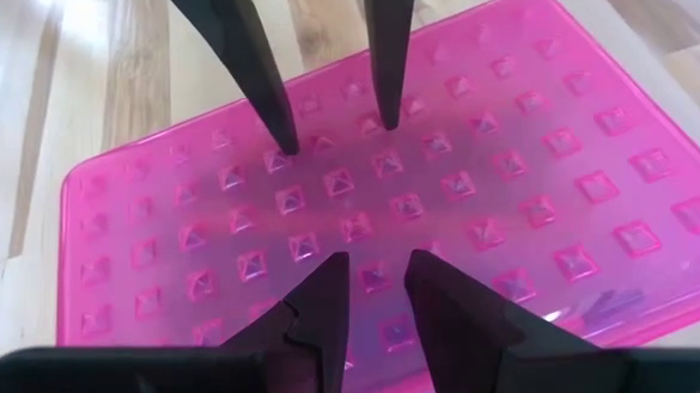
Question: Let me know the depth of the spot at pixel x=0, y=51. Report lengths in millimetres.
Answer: 258 millimetres

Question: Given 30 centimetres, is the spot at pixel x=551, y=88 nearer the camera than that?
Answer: yes

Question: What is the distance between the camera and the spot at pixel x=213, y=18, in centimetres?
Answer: 12.5 centimetres

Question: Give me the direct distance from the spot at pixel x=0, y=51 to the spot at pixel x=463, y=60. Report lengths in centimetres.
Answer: 30.2 centimetres

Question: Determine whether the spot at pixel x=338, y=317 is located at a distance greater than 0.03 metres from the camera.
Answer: yes

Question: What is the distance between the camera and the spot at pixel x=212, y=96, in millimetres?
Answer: 212 millimetres

